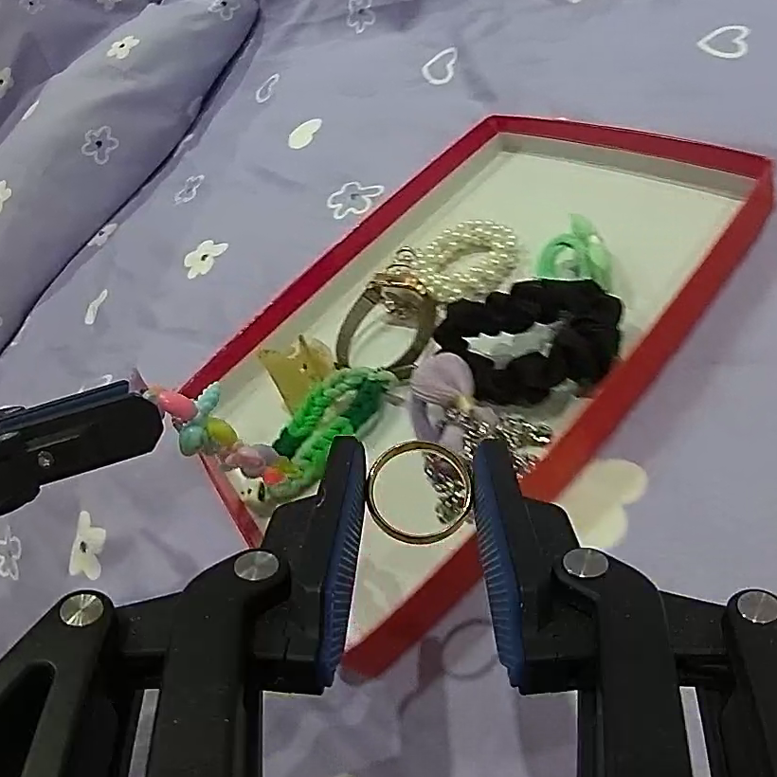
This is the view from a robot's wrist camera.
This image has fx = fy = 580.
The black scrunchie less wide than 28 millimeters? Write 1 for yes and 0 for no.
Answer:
0
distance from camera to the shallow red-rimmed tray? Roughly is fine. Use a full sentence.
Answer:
The z-distance from the camera to the shallow red-rimmed tray is 280 millimeters.
